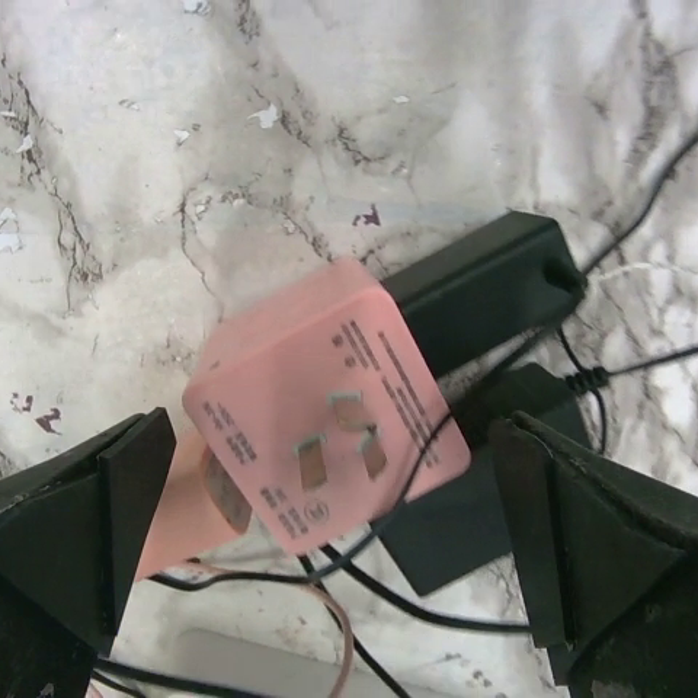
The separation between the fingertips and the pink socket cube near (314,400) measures 0.9 centimeters.
